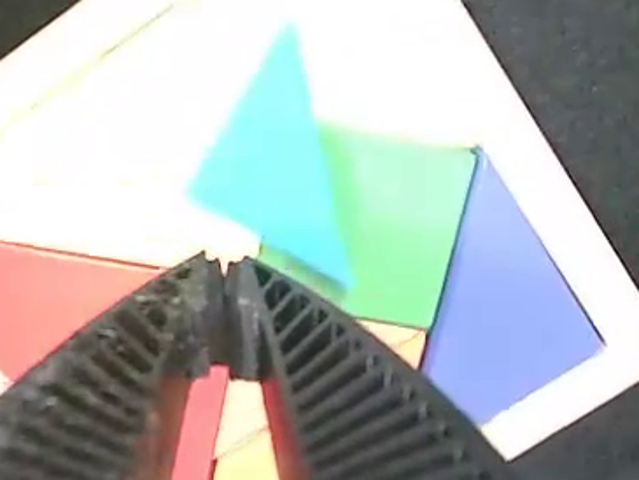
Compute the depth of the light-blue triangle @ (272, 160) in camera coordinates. 15.2 cm.
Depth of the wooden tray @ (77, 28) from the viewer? 14.2 cm.
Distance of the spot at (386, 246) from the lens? 15.9 cm.
